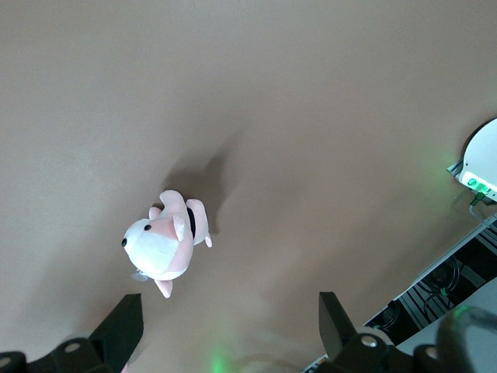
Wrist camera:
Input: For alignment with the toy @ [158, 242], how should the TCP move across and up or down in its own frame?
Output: 12.9 cm left; 5.9 cm down
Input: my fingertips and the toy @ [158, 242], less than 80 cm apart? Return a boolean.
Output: true
